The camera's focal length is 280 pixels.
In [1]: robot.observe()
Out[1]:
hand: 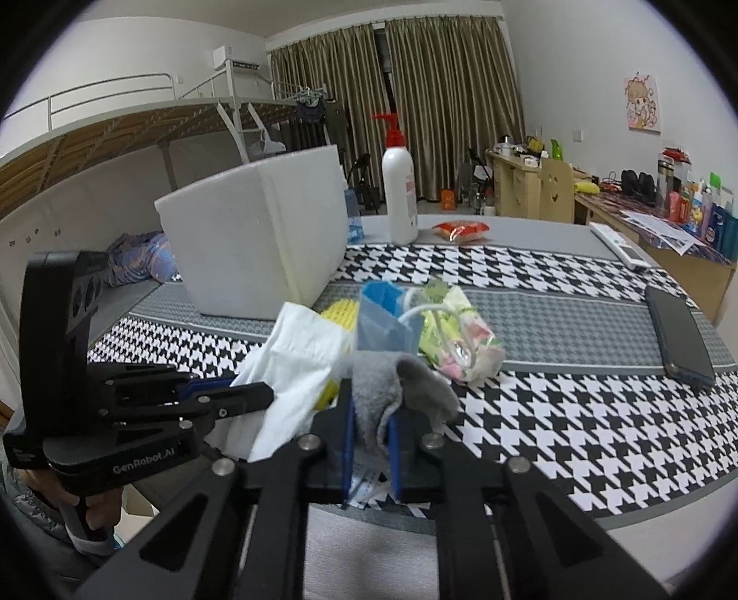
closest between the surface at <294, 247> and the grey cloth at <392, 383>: the grey cloth at <392, 383>
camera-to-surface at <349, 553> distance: 9.0 cm
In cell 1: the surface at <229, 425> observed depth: 12.5 cm
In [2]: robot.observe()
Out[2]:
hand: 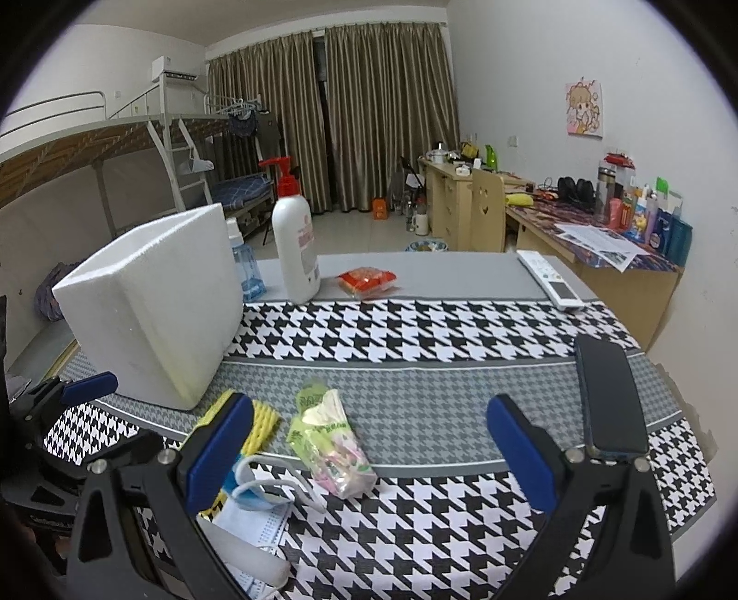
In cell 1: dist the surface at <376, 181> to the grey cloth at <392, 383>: 335.7 cm
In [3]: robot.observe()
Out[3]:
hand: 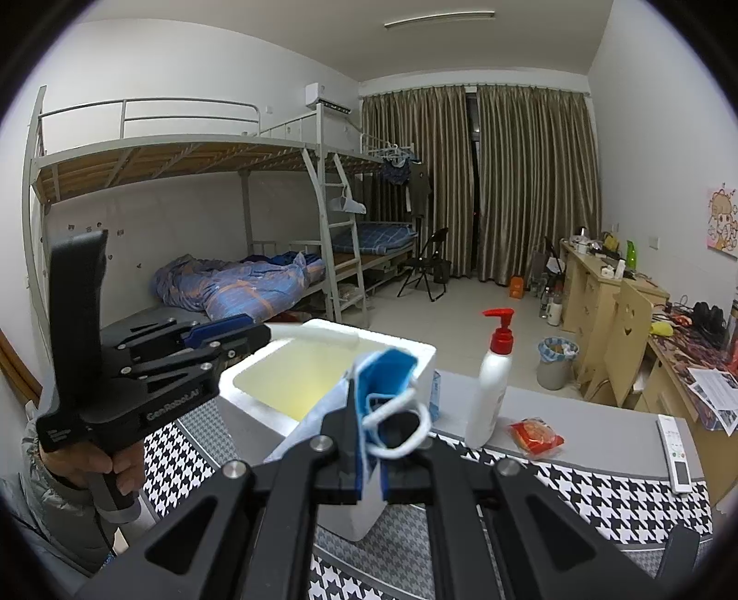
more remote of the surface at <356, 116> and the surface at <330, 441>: the surface at <356, 116>
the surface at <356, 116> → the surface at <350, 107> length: 15.6 cm
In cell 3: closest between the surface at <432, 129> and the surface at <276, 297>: the surface at <276, 297>
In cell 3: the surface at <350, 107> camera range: 277.6 cm
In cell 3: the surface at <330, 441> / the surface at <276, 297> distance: 133.9 cm
